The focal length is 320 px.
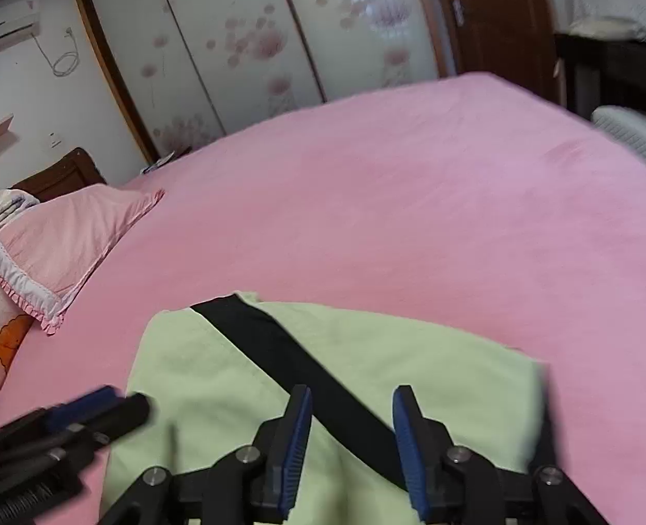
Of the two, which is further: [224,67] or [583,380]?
[224,67]

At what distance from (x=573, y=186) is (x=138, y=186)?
5.137ft

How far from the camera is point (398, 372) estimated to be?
0.16m

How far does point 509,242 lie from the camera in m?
0.26

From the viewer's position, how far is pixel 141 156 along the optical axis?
2.04m

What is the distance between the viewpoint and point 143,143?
2.00 metres

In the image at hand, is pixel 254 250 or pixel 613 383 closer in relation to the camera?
pixel 613 383

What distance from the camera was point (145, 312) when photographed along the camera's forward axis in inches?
15.52

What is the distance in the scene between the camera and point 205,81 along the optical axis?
1.73 meters

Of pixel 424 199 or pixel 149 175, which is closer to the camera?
pixel 424 199

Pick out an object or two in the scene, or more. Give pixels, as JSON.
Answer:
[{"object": "pink pillow", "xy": [56, 245]}]

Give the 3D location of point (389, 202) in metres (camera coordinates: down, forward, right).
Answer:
(-0.075, 0.380, 0.080)

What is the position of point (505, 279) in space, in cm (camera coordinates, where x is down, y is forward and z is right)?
(1.0, 22.8, 14.9)

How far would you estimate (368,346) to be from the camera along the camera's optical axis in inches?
6.91

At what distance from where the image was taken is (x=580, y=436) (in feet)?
0.38

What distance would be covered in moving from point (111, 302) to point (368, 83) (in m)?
1.75

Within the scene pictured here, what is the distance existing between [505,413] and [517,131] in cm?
51.4

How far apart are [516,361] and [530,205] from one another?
0.23m
